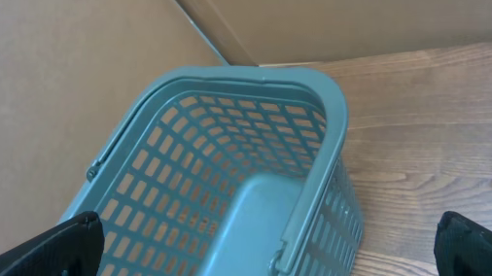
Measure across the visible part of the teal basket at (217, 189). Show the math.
Physical size ~ 31.3 cm
Edges: (87, 179), (348, 179)
Size in the image = 348 - 87 = 261 px
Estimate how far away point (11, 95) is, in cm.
47.7
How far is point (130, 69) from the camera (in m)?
0.652
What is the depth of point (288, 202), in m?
0.529
